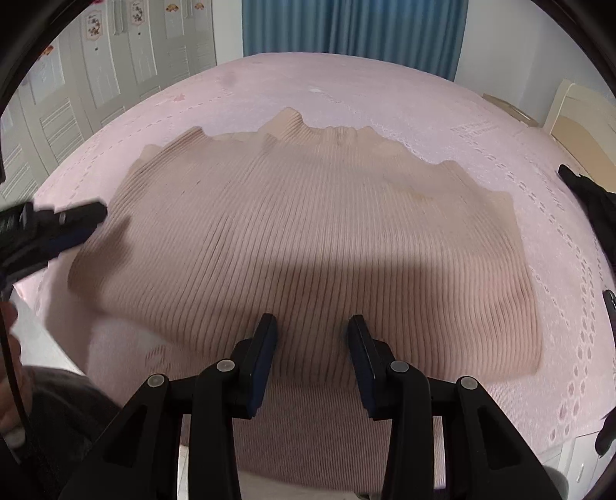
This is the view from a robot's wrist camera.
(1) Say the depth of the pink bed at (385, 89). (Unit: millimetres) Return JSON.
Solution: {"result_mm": 487}
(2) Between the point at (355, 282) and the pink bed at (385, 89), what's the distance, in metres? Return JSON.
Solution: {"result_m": 0.611}
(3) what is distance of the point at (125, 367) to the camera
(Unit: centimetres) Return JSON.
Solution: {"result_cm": 10.6}
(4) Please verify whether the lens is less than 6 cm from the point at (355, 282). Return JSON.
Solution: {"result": false}
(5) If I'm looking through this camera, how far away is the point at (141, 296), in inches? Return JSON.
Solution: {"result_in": 5.0}
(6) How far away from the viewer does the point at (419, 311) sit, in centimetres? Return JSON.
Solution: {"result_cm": 12.1}
